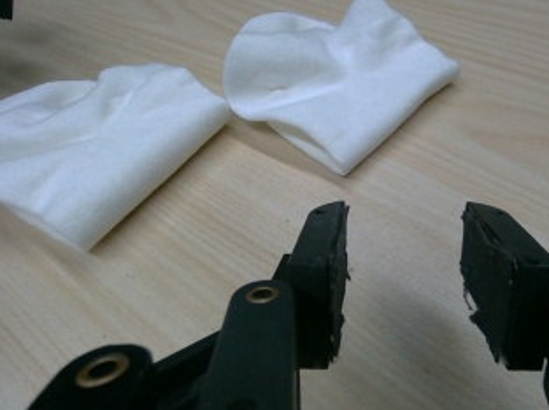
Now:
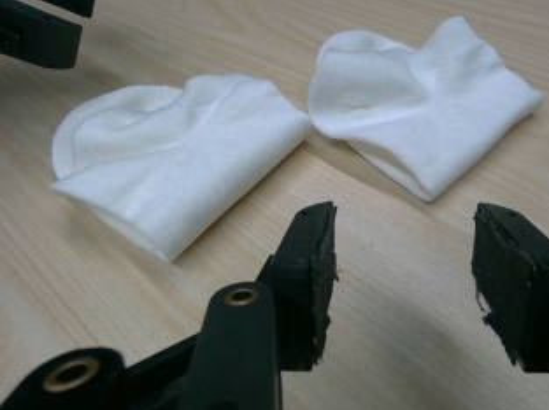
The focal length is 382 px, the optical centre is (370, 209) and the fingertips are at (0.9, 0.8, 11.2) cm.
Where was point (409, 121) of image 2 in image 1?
[324, 98]
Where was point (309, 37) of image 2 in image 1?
[237, 23]
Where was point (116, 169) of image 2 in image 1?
[24, 164]
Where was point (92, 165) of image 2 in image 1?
[0, 162]
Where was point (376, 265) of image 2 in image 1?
[290, 240]
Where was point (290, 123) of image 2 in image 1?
[206, 108]
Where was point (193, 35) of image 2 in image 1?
[119, 28]
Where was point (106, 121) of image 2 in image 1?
[16, 118]
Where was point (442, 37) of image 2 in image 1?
[357, 13]
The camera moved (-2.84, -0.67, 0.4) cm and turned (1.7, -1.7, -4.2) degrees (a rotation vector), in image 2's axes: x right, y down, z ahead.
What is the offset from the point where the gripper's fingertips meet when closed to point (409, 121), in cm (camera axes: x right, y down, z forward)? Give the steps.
Match in image 1: (324, 98)
Lens distortion: small
With the camera's turn undone = (324, 98) rotated by (-1.7, 1.7, 4.2) degrees = (344, 108)
Disparity in x = 344 - 409 = -65 px
Pixels from centre = 344 - 370 = -26 px
Depth = (focal length · move right - pixels from centre · move ahead) / disparity = (382 · (-2.84) - (-26) · 0.4) / (-65) = (-1084.88 - (-10.4)) / (-65) = -1074.48 / (-65) = 16.5 cm
Right of the camera = (x - centre x) · depth / focal length = (409 - 370) · 16.5 / 382 = 1.7 cm
Down from the camera = (y - centre y) · depth / focal length = (121 - 209) · 16.5 / 382 = -3.8 cm
Offset = (right, down, depth) - fingertips = (1.7, -3.8, 16.5) - (0.9, 0.8, 11.2) = (0.8, -4.6, 5.3) cm
Between the fingers? no
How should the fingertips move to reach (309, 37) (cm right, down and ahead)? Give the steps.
Match in image 1: (237, 23)
Lens distortion: small
With the camera's turn undone = (237, 23) rotated by (-1.7, 1.7, 4.2) degrees = (265, 30)
Disparity in x = 265 - 309 = -44 px
Pixels from centre = 265 - 370 = -105 px
Depth = (focal length · move right - pixels from centre · move ahead) / disparity = (382 · (-2.84) - (-105) · 0.4) / (-44) = (-1084.88 - (-42)) / (-44) = -1042.88 / (-44) = 23.7 cm
Right of the camera = (x - centre x) · depth / focal length = (309 - 370) · 23.7 / 382 = -3.8 cm
Down from the camera = (y - centre y) · depth / focal length = (37 - 209) · 23.7 / 382 = -10.7 cm
Offset = (right, down, depth) - fingertips = (-3.8, -10.7, 23.7) - (0.9, 0.8, 11.2) = (-4.7, -11.5, 12.5) cm
Between the fingers? no
